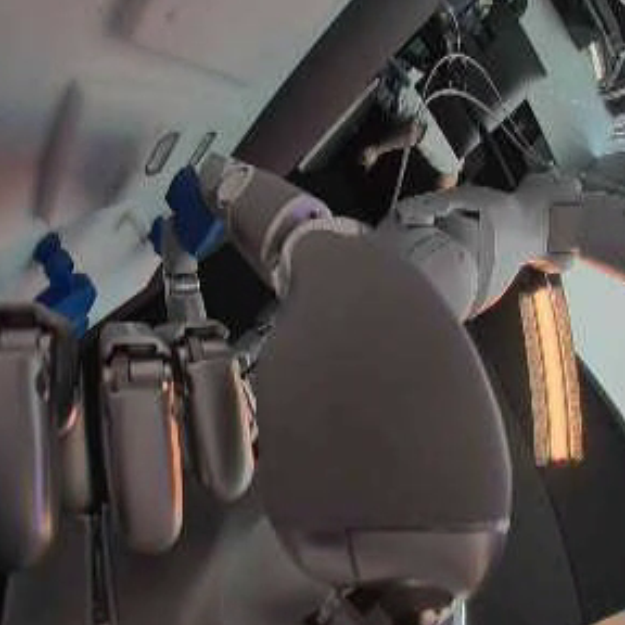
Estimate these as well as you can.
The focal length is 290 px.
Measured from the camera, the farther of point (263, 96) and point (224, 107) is point (263, 96).
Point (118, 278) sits 0.210 metres from the camera.
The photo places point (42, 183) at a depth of 0.069 metres.
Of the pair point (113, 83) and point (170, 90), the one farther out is point (170, 90).
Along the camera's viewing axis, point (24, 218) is 0.071 metres out.
